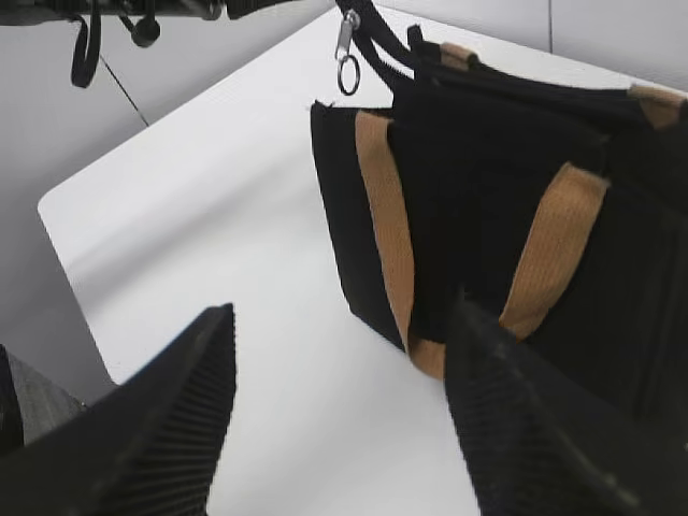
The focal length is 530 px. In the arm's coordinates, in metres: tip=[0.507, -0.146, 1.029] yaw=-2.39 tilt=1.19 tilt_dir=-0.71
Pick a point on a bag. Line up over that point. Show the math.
Bag: pixel (484, 161)
Going straight down, the gripper lands: below the image
Offset right in the image ≈ 0.057 m
Offset up in the image ≈ 0.149 m
Image right, in the arm's axes = (cos(yaw), sin(yaw)) = (cos(-2.39), sin(-2.39)) = (-0.731, -0.683)
Image up, in the arm's axes = (-sin(yaw), cos(yaw)) = (0.683, -0.731)
Move = offset right * image right + offset up * image up = 0.057 * (-0.731, -0.683) + 0.149 * (0.683, -0.731) = (0.060, -0.148) m
Goal = tip + move = (0.507, -0.146) + (0.060, -0.148) = (0.567, -0.294) m
Distance to move = sqrt(0.060^2 + (-0.148)^2) = 0.160 m
Lined up before moving (within 0.02 m)? 0.160 >= 0.02, so no
